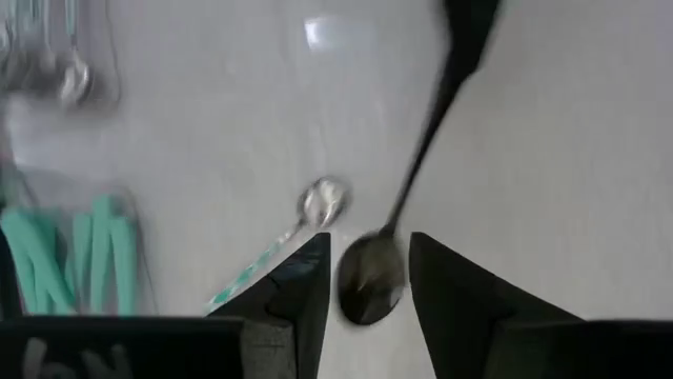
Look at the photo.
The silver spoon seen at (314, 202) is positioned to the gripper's left.
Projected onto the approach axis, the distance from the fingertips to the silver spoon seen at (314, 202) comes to nineteen centimetres.
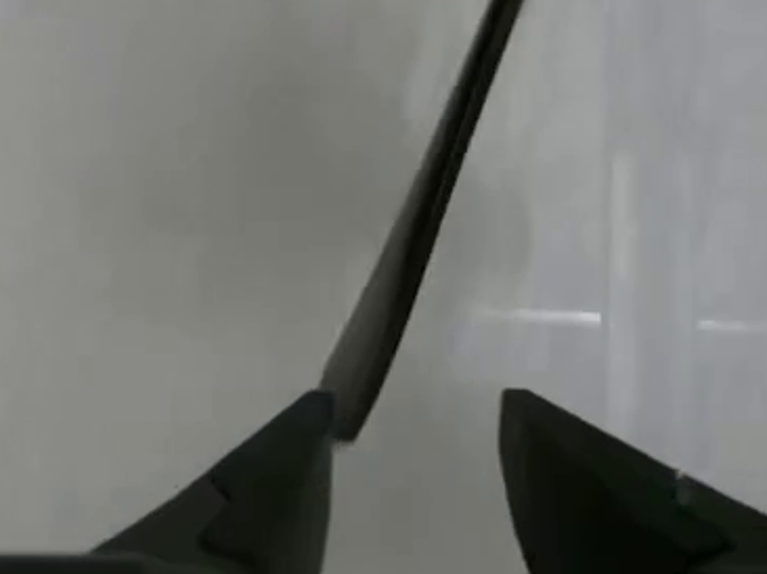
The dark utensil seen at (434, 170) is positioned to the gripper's right.
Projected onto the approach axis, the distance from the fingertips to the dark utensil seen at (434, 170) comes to nine centimetres.
